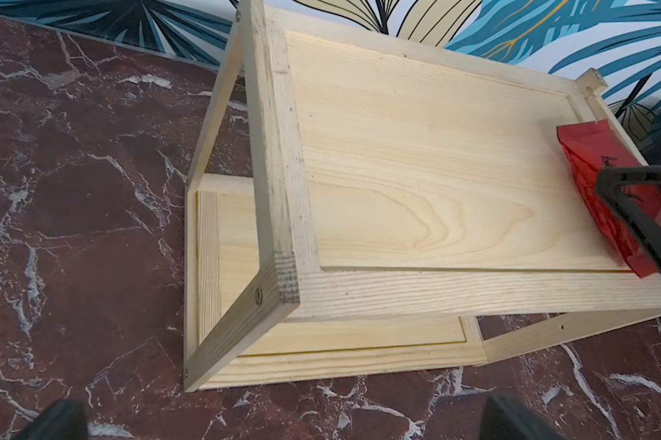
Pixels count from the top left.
Does pushing the gripper 30 cm ahead make its fingertips overshoot the red tea bag at (x=582, y=160)?
1) No 2) Yes
Answer: 2)
Keeping the camera still, which direction would the red tea bag at (x=582, y=160) have to move to be centred left-to-right in the image? Choose left or right.
1) left 2) right
Answer: 1)
